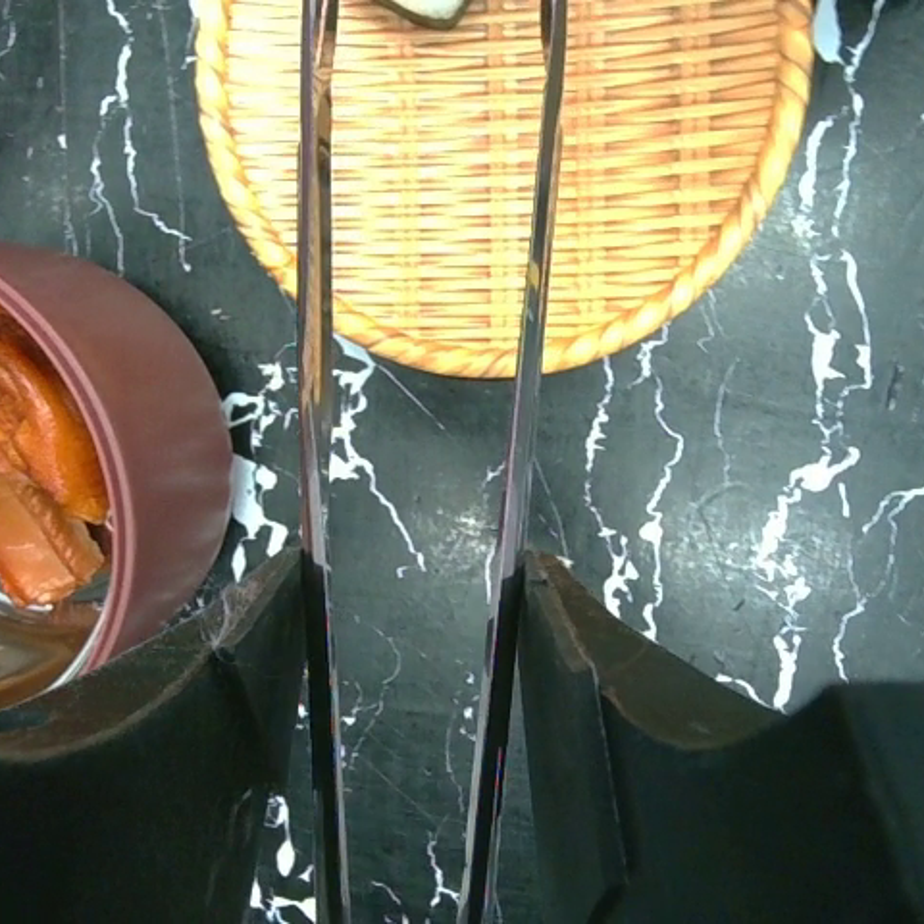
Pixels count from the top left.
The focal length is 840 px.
sideways alignment to the round woven orange-tan plate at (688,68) (millimeters; positive means left): -79
the round woven orange-tan plate forward separation from the jaw tips along the approach axis (millimeters): 163
